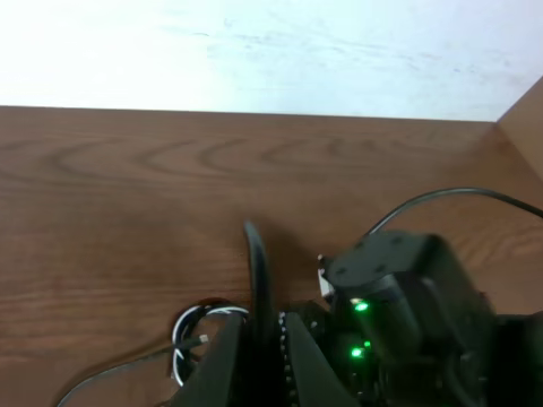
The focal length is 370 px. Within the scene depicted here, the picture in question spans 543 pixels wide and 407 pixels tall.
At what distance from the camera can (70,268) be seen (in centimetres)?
40.5

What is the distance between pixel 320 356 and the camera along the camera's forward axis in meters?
0.072

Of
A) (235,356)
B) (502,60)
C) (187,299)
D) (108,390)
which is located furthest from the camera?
(502,60)

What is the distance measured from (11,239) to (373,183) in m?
0.545

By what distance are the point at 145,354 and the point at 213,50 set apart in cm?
41.3

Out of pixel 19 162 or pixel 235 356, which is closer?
pixel 235 356

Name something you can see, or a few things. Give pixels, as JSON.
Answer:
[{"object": "black cable", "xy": [258, 277]}]

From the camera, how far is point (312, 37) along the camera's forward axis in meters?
0.568

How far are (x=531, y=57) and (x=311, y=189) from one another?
59.1 cm

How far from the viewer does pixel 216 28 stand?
0.505 meters

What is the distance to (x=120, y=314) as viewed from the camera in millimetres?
395

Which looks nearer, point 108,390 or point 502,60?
point 108,390

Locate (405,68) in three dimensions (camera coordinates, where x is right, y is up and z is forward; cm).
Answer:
(25.0, 25.3, 68.9)

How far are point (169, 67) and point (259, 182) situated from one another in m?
0.216

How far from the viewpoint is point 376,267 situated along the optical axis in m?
0.200

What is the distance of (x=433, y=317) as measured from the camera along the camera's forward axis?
180mm

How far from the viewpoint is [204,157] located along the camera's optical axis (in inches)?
22.22

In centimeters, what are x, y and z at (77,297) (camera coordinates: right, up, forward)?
(-20.9, -10.2, 39.0)
